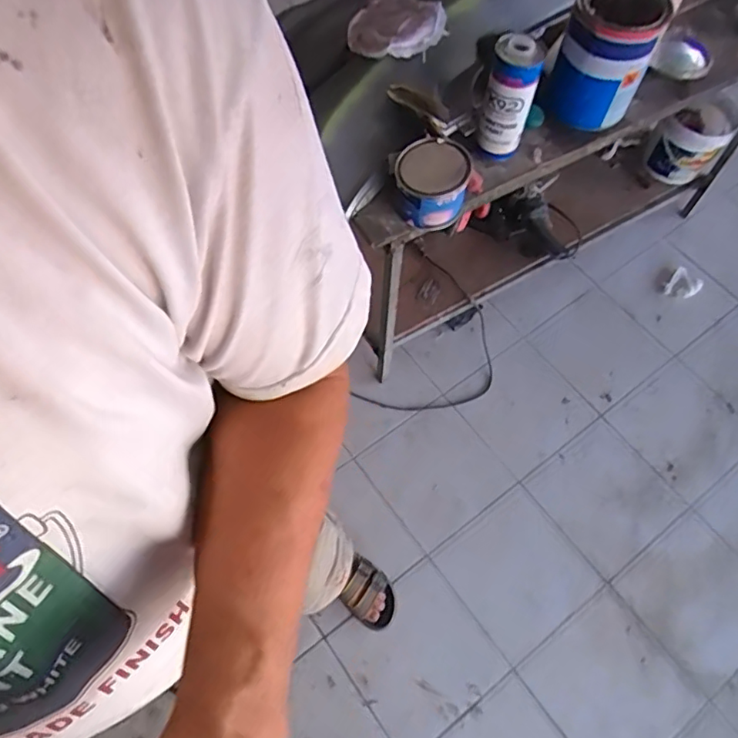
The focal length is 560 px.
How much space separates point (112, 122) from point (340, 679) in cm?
129.1

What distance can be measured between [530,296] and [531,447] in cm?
44.9

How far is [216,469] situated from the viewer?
332 millimetres

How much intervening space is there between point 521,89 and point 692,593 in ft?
3.841

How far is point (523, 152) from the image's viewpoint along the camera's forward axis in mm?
1071

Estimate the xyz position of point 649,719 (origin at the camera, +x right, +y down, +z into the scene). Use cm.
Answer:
(59.4, 74.2, 119.3)

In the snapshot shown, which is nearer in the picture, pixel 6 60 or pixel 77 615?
pixel 6 60

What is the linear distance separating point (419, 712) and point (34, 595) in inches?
45.73

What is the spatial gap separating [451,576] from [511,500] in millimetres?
242

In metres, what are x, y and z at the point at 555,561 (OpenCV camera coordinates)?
(0.441, 0.457, 1.333)

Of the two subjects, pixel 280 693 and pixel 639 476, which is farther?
pixel 639 476

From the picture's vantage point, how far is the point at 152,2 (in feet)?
0.519

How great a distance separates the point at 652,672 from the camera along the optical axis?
123.7cm

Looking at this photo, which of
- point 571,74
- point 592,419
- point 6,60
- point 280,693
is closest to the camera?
point 6,60

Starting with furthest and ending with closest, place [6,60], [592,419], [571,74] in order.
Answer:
[592,419] → [571,74] → [6,60]

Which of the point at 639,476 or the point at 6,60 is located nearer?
the point at 6,60

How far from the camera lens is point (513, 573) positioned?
4.333 ft

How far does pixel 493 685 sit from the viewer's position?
1.217m

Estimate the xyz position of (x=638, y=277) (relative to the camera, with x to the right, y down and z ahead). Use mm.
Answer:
(802, -272, 1675)

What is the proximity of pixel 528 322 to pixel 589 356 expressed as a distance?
0.628 ft

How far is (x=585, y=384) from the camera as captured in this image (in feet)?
4.987

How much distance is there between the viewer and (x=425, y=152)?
3.164ft

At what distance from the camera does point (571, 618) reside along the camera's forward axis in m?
1.271
